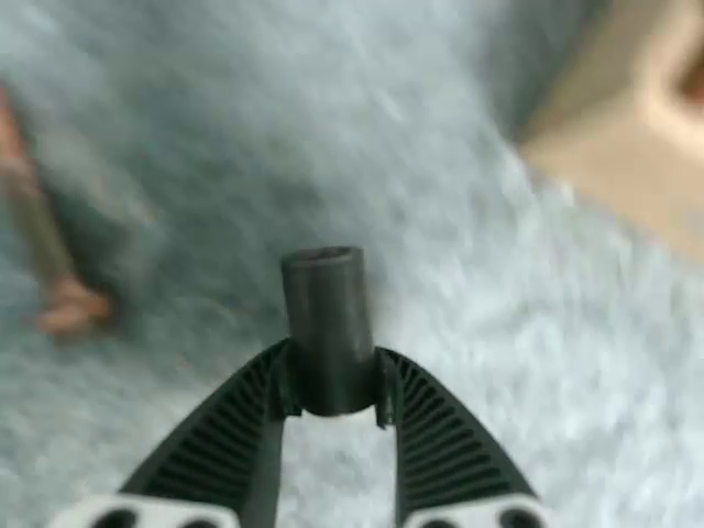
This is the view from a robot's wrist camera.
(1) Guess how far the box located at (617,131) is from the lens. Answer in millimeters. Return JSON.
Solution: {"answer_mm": 95}
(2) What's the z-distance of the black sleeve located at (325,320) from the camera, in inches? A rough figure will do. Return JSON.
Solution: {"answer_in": 4}
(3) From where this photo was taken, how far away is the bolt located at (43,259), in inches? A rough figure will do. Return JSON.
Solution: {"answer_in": 5}
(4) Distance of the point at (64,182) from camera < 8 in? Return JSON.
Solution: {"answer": true}
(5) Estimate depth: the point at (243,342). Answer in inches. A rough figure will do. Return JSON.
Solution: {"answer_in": 5}
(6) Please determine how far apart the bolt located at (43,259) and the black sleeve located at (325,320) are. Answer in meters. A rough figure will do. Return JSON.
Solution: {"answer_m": 0.08}
